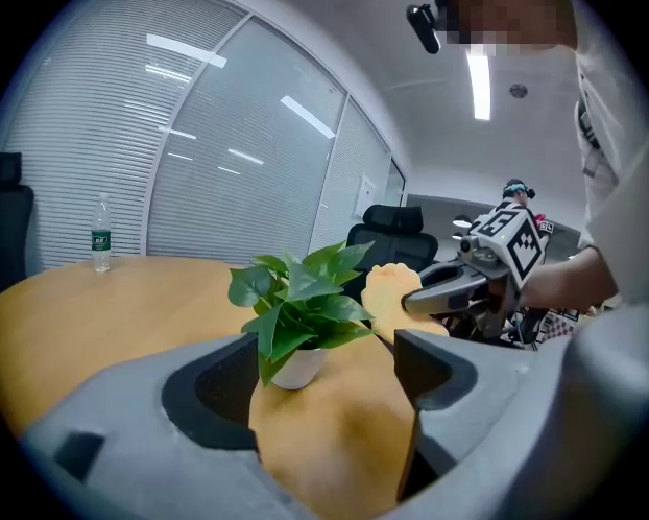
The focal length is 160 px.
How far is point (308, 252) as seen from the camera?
1.309 metres

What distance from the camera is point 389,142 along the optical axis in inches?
72.08

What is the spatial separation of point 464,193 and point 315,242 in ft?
9.177

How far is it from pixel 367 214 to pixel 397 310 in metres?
0.809

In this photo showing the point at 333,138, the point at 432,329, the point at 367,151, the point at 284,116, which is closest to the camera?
the point at 432,329

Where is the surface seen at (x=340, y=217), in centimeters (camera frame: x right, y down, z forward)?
(15.6, -41.2, 149.3)

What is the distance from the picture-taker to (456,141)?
2000mm

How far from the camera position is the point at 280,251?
1.113 metres

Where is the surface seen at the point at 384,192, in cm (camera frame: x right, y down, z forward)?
(84.2, -95.0, 203.2)

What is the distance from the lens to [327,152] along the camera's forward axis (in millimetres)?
1158

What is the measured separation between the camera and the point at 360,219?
175.7cm

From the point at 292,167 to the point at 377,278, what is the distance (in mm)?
1063

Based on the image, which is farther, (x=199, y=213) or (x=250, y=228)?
(x=250, y=228)

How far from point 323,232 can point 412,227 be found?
2.664 ft

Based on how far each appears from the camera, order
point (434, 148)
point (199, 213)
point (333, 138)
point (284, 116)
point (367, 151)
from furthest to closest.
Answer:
1. point (434, 148)
2. point (367, 151)
3. point (333, 138)
4. point (284, 116)
5. point (199, 213)

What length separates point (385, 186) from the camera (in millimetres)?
2023

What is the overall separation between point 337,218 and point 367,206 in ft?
1.911

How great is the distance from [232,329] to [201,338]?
6.4 cm

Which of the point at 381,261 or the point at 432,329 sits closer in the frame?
the point at 432,329

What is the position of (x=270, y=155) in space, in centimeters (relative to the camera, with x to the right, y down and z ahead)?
(-34.1, -65.8, 85.6)

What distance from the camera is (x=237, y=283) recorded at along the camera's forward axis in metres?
0.201

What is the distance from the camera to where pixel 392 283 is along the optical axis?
20.6cm
